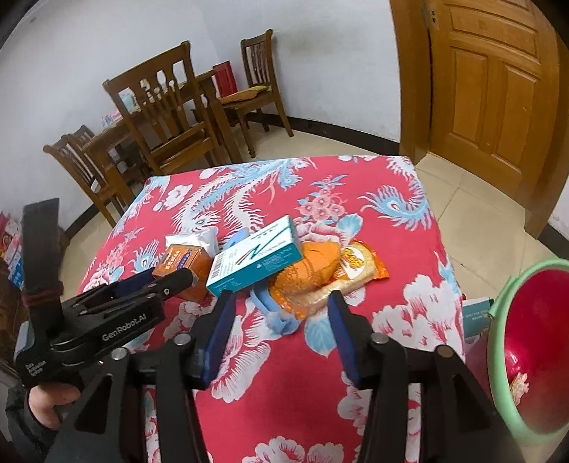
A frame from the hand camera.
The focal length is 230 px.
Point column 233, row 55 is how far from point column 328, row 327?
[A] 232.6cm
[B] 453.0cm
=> [A]
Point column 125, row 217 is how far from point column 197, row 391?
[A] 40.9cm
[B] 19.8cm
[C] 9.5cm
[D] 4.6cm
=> [A]
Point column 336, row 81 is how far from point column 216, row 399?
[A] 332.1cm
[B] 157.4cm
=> [B]
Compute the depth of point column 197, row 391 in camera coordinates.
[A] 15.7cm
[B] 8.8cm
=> [A]
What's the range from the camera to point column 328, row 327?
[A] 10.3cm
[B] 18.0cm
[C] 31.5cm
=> [B]
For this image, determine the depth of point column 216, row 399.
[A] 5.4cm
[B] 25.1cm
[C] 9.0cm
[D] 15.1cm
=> [D]
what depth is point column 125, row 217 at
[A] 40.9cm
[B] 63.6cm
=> [A]
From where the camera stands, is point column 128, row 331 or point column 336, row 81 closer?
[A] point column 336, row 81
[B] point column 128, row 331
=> [B]
